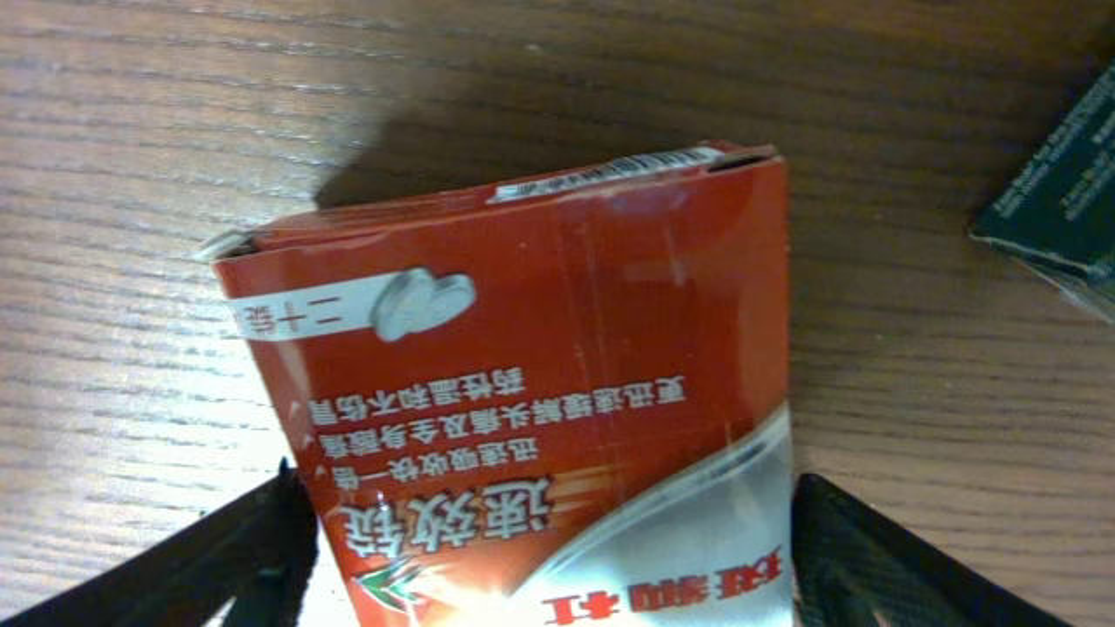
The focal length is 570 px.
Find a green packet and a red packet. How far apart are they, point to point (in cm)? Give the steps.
Green packet: pixel (1047, 223), depth ≈ 8.5 cm
Red packet: pixel (516, 333), depth ≈ 6.8 cm
Difference across the image ≈ 8.2 cm
Depth difference = 8.5 - 6.8 = 1.7 cm
Total distance = sqrt(difference across the image^2 + depth difference^2) = sqrt(8.2^2 + 1.7^2) = 8.4 cm
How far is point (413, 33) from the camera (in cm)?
8.8
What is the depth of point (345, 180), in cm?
9.6
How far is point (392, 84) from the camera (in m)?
0.09
